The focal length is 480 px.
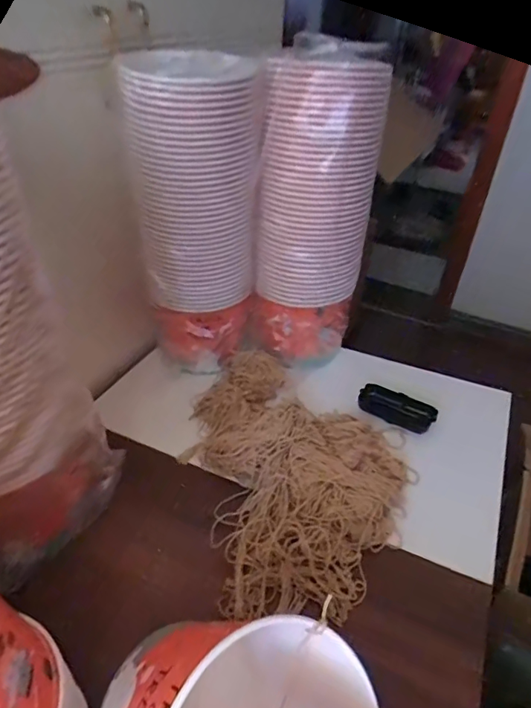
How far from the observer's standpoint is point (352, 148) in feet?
1.994

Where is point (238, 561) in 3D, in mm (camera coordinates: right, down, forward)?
(-28, 216, 493)

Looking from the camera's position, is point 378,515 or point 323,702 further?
point 378,515

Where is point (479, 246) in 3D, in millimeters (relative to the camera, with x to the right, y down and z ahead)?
(253, -127, 562)

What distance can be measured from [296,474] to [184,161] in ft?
1.263

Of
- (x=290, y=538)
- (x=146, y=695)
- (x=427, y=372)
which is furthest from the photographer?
(x=427, y=372)

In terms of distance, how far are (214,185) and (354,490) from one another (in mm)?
395

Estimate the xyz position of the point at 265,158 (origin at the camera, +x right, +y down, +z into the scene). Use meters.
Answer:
(0.000, -0.249, 0.607)

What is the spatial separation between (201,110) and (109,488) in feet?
1.404

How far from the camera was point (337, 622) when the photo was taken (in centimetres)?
46.9

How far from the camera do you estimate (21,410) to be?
384mm

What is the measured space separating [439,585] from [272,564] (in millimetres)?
180

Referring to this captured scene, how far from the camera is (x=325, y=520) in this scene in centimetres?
52.2

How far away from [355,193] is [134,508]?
486 millimetres

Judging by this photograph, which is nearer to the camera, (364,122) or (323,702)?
(323,702)

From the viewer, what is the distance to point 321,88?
548mm

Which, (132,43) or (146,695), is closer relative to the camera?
(146,695)

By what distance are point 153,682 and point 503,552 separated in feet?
2.006

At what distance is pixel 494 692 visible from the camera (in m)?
0.440

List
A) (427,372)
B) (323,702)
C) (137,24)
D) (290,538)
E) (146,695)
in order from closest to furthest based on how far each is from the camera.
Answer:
(146,695) → (323,702) → (290,538) → (137,24) → (427,372)

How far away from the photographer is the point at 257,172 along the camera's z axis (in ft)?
2.028

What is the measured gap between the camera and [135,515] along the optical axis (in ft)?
1.778

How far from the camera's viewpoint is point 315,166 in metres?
0.601
